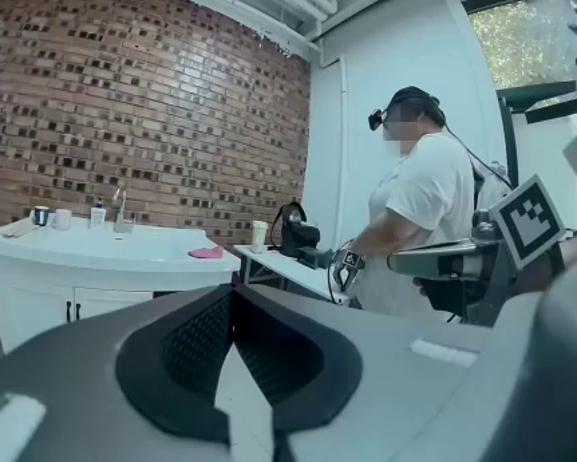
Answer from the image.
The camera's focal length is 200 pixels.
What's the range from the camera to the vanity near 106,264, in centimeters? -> About 49.7 centimeters.
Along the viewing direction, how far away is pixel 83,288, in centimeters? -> About 48.1 centimeters.
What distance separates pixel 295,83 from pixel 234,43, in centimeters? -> About 66.4 centimeters.
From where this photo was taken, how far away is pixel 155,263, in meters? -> About 0.615 meters.
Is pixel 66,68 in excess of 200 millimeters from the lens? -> Yes.
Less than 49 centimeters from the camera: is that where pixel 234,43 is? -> No.
